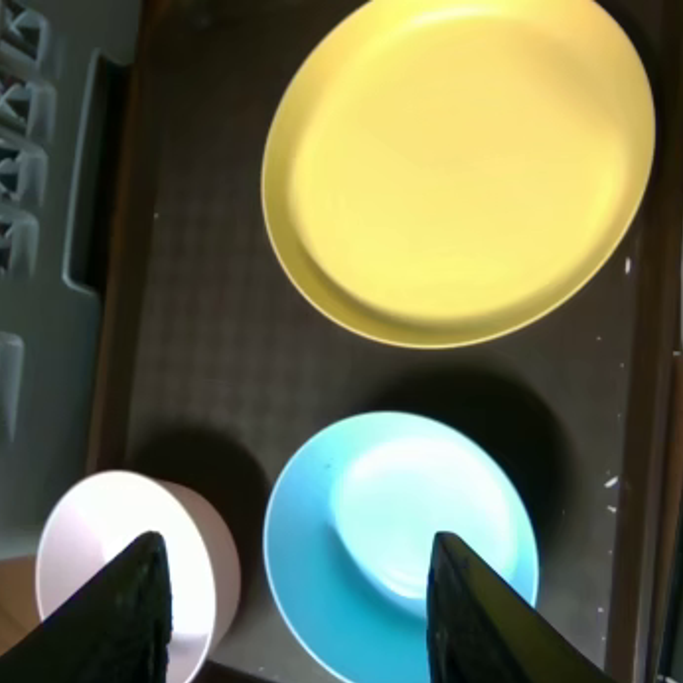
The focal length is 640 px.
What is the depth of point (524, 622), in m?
0.071
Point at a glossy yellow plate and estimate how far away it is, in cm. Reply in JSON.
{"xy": [460, 147], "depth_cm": 31.6}
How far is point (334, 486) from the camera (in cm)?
32.1
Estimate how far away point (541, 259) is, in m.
0.294
